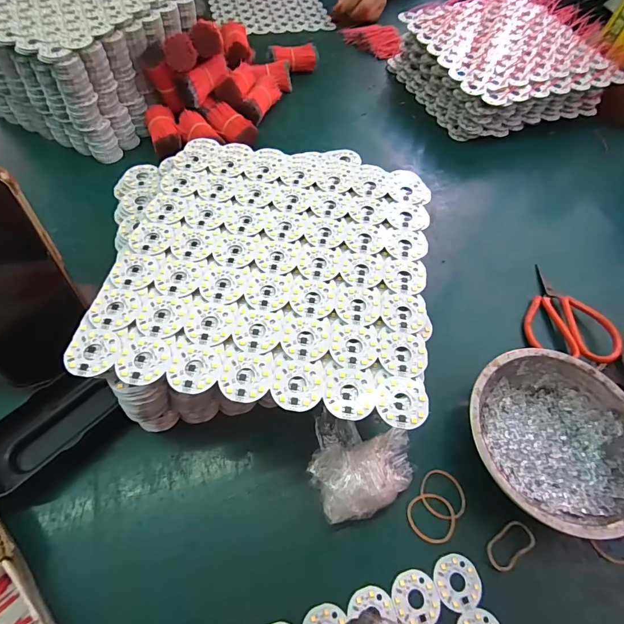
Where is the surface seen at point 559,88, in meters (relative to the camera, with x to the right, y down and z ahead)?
(0.307, -0.278, 0.462)

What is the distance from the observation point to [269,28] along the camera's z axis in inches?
25.24

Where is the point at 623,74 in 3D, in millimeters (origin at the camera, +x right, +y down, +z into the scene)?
(399, -305, 477)

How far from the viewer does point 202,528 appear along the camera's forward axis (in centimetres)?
27.1

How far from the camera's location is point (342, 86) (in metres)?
0.561

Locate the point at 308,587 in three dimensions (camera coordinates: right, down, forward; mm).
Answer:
(-3, 182, 255)

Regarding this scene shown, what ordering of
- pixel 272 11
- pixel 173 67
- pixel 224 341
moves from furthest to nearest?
pixel 272 11 > pixel 173 67 > pixel 224 341

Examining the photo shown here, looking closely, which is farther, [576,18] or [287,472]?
[576,18]

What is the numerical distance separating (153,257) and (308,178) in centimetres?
14.1

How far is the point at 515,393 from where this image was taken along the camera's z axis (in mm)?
322

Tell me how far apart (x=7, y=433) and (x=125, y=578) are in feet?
0.441

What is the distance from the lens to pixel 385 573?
25.9 cm

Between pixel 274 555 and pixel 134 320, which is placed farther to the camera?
pixel 274 555

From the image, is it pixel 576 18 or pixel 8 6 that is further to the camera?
pixel 576 18

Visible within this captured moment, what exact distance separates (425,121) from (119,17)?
1.296 ft

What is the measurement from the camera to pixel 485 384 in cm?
29.5

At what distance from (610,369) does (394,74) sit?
0.510 meters

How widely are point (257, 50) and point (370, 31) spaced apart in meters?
0.191

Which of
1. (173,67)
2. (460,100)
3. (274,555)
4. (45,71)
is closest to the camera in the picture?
(274,555)

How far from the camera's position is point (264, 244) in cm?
27.8

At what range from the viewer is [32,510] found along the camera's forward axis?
0.926ft

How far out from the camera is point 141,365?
8.82 inches

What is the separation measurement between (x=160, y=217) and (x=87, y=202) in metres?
0.233
